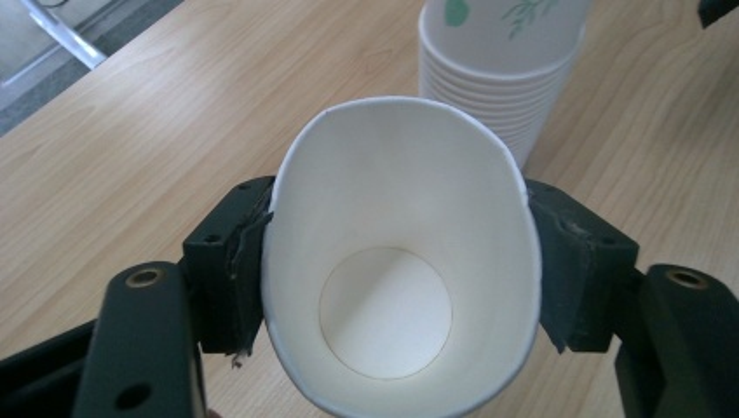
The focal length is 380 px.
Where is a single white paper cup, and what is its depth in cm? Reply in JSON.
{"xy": [401, 262], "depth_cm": 15.9}
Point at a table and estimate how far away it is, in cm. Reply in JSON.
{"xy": [129, 148], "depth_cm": 29.3}
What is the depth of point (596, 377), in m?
0.19
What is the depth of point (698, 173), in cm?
23.3
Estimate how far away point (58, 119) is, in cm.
31.6
